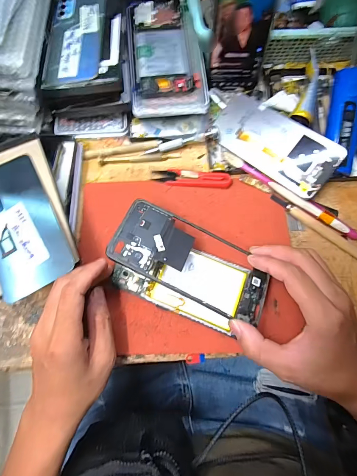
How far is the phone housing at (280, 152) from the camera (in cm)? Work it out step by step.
Edges: (218, 115), (331, 177)
Real size ≈ 16.4 cm
Apparent size = √((331 - 218)² + (177 - 115)²) = 129 px
Focal length ≈ 290 px
Distance from the camera = focal length × real size / apparent size = 290 × 16.4 / 129 = 36.9 cm
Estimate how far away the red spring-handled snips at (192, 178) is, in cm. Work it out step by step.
Edges: (153, 176), (232, 181)
Real size ≈ 10.3 cm
Apparent size = √((232 - 153)² + (181 - 176)²) = 79 px
Distance from the camera = focal length × real size / apparent size = 290 × 10.3 / 79 = 37.8 cm
